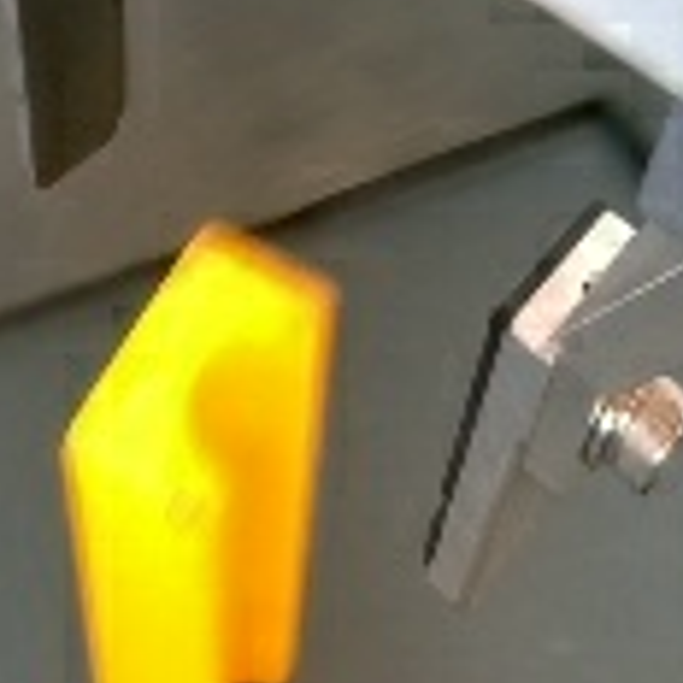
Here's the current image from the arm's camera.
Query: How much is the distance from the surface at (403, 309) to the surface at (350, 315), in centimeters? Return JSON.
Result: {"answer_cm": 1.8}
Query: How much is the distance from the surface at (385, 191) to the surface at (238, 50), in centimeters? Return JSON.
Result: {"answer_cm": 6.8}
Query: How much is the distance from the surface at (426, 409) to the surface at (309, 356), in centimeters? Return JSON.
Result: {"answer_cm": 13.0}
Query: Say the depth of the surface at (385, 191). Measure in centimeters. Return JSON.
Result: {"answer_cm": 35.2}
Query: Along the viewing direction, how far away is the surface at (238, 50), in centimeters? Return JSON.
Result: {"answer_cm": 32.1}
Query: How far does the camera sit from the surface at (403, 309), in centimeters? Return JSON.
Result: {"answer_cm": 32.2}
Query: Need to know the nearer one: the surface at (426, 409) or the surface at (309, 356). Return JSON.
Result: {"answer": "surface at (309, 356)"}
Query: Report the depth value at the surface at (350, 315). Measure in centimeters. Return JSON.
Result: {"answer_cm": 31.8}
